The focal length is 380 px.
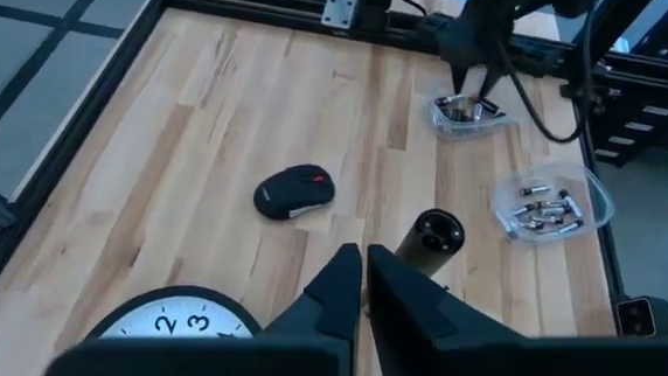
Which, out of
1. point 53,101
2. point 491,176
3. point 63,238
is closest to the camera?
point 63,238

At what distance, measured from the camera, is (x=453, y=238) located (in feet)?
0.91

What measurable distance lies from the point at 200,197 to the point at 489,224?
0.40 m

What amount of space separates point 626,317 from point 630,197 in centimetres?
155.1

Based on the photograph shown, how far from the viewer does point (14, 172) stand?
133.8 centimetres

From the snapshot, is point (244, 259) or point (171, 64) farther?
point (171, 64)

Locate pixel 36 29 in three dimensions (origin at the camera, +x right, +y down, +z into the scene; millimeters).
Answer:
(-1383, -736, 1751)

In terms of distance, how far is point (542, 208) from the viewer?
1.777ft

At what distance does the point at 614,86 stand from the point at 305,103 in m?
0.59

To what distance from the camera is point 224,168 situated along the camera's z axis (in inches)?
21.24

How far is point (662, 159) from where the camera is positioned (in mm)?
1819

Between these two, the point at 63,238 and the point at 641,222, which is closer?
the point at 63,238

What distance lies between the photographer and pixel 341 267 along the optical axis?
0.09 metres

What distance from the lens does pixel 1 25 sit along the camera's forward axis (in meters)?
1.74

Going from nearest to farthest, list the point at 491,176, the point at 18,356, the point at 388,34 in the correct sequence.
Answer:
the point at 18,356 → the point at 491,176 → the point at 388,34

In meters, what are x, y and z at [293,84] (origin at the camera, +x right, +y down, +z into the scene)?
(-0.068, -0.174, 0.643)

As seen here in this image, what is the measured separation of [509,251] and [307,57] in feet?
1.51

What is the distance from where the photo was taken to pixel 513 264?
504 mm

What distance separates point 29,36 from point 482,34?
206.3cm

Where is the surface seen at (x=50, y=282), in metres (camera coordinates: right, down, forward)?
(-0.331, 0.110, 0.431)

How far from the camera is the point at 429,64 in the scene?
0.71 meters

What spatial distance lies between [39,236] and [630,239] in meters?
1.93
